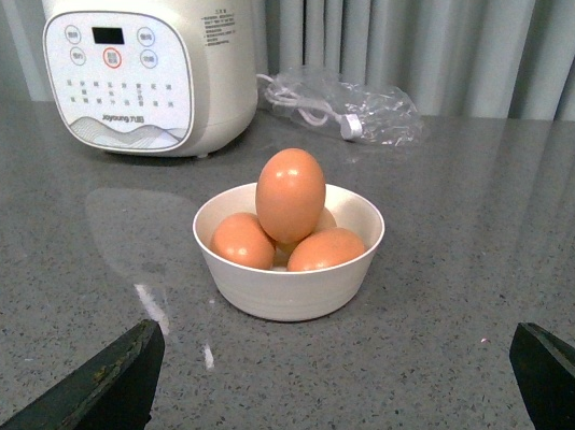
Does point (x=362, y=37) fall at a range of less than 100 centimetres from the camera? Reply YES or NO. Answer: YES
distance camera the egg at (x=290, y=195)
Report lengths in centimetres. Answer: about 25.3 centimetres
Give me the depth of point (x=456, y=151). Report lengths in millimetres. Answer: about 539 millimetres
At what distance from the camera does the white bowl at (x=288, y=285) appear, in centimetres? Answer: about 22.9 centimetres
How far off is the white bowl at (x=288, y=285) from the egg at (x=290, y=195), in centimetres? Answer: about 5.5 centimetres
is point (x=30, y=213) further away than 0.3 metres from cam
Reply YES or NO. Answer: YES
